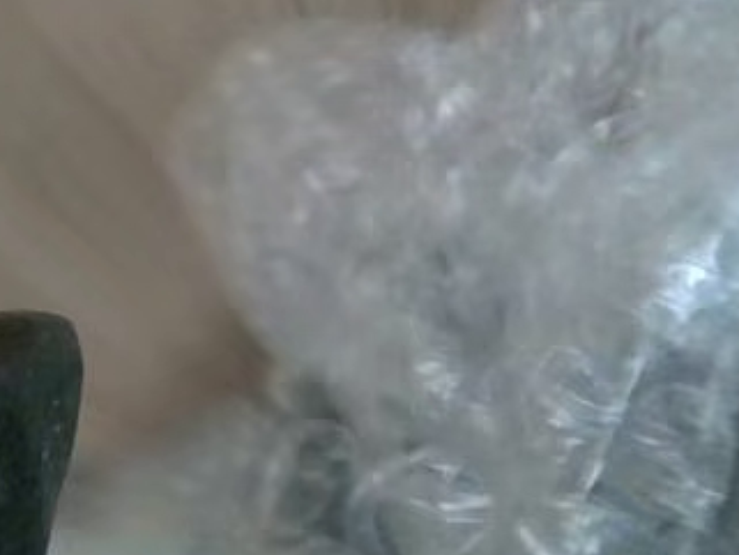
Q1. Quick sanity check: pixel (95, 86) more than 20 centimetres out from the camera? Return a boolean.
A1. True

Q2. Estimate depth: pixel (33, 104). Report lengths in centimeters.
A2. 32.6

Q3. distance from camera to pixel (97, 65)? Report lengths in centimeters.
A3. 32.1

Q4. the depth at pixel (166, 24)? Report lengths in centimeters.
A4. 31.4

Q5. Tell me the distance between pixel (33, 104) and pixel (166, 24). Report lengths in centimeters.
A5. 5.8

Q6. Please compute the straight-line distance between pixel (88, 3) and pixel (95, 86). Report lengths in centimeters.
A6. 4.2

Q7. Quick one: depth of pixel (97, 137)? Report lengths in centimeters.
A7. 35.6

Q8. Give me the range from the camera to pixel (67, 5). Report lengths in centimeters.
A8. 29.1

